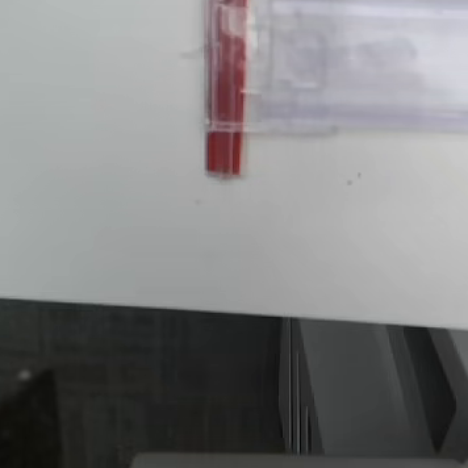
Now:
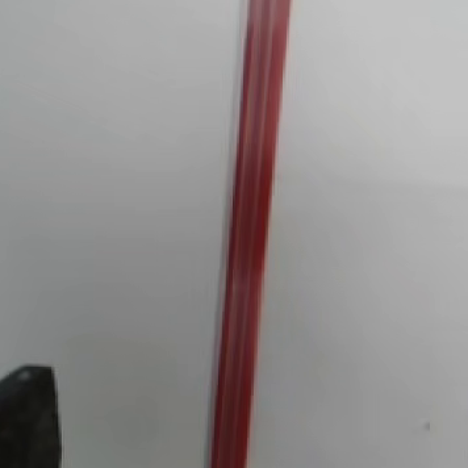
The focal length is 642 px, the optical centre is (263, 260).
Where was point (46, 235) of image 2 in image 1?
out of view
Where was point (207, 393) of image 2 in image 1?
out of view
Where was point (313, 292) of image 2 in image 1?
out of view
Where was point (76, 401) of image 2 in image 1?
out of view
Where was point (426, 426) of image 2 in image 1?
out of view
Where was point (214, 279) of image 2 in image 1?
out of view
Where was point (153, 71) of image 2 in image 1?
out of view
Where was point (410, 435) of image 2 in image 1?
out of view
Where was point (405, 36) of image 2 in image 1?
out of view
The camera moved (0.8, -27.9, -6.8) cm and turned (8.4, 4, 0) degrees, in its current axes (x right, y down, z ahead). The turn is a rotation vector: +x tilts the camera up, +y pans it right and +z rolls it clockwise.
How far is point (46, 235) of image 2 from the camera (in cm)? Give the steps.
Same point in image 1: out of view, so can't triangulate
Estimated depth ≈ 17.4 cm
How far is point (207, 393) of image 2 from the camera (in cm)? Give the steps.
Same point in image 1: out of view, so can't triangulate
Estimated depth ≈ 18.8 cm
